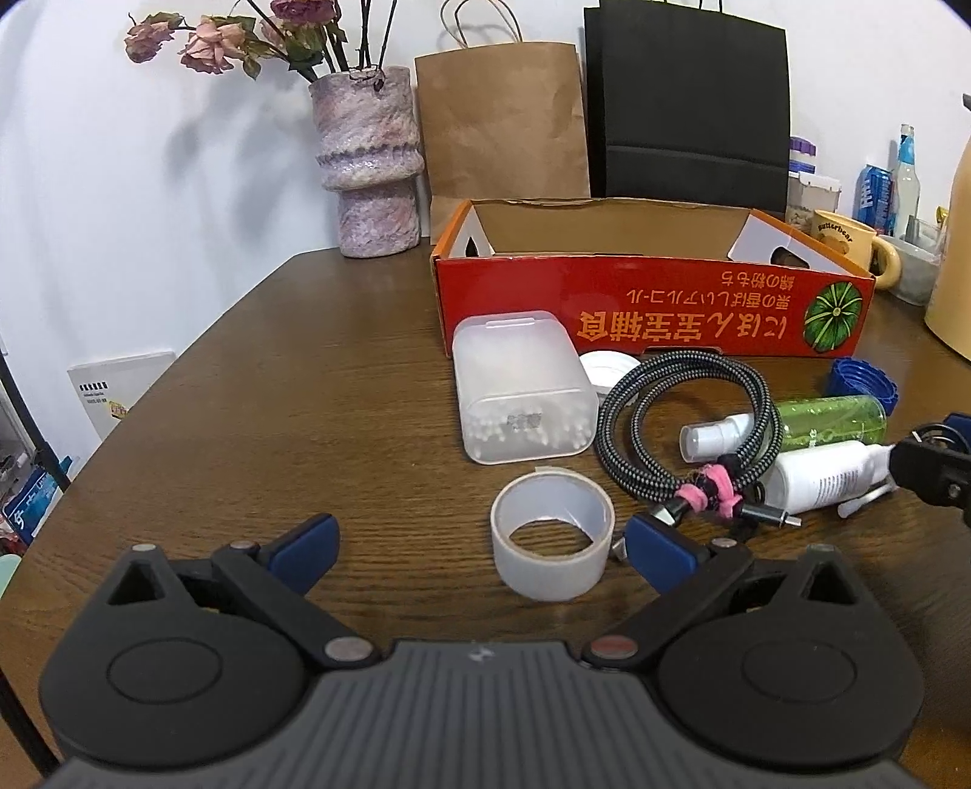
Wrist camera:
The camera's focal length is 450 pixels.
Q: In which direction, leftward or rightward from the camera, would a sideways sweep of the mottled pink vase bring it into contact with the tape roll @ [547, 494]?
[a] leftward
[b] rightward
A: b
Q: Counting sideways only, which of the tape roll or the mottled pink vase sits farther from the right side of the frame?
[a] the tape roll
[b] the mottled pink vase
A: b
Q: If this image loads line by line from the top down, which of the mottled pink vase or the tape roll appears on screen first?
[a] the tape roll
[b] the mottled pink vase
A: b
Q: Suppose the red cardboard box @ [632, 275] gets nudged to the left in the picture; would it end up more centred?
[a] yes
[b] no
A: a
Q: With only the camera's flash lighting them and equally reflective surfaces, which should I tell someone will look dimmer, the tape roll or the mottled pink vase?
[a] the tape roll
[b] the mottled pink vase
A: b
